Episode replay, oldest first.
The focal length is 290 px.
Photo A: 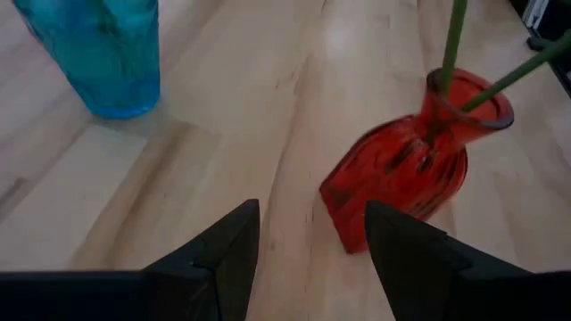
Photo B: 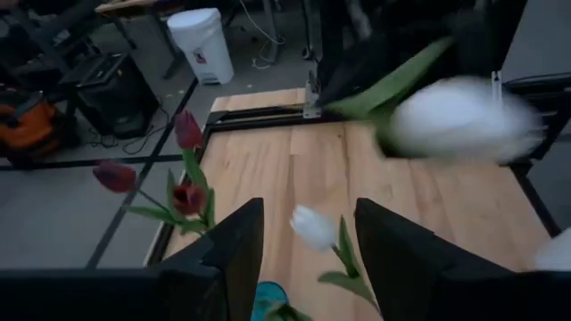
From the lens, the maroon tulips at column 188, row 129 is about 35.7 centimetres away.
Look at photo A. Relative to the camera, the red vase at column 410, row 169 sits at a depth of 13.4 centimetres.
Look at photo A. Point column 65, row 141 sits 18.9 centimetres from the camera.
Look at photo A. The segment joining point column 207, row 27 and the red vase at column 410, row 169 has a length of 25.5 centimetres.
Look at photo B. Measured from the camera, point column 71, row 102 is 226.4 centimetres away.
